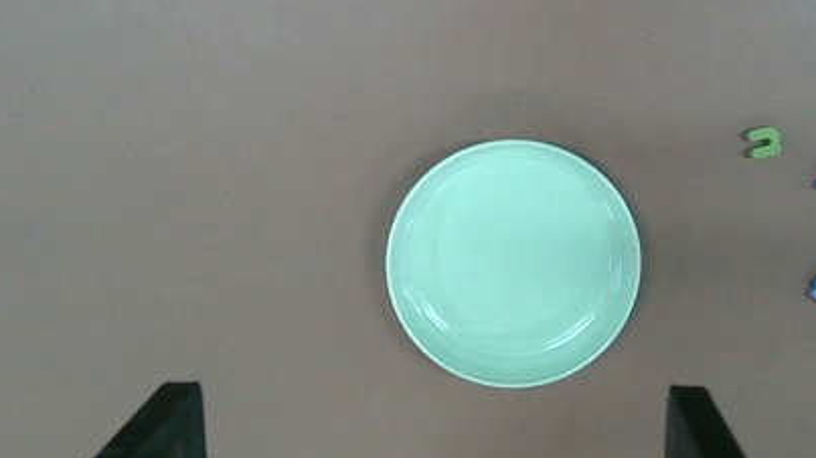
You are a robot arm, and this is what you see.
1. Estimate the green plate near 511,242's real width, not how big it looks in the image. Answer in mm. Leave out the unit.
197
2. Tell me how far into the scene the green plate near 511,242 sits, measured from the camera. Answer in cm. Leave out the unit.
63.3
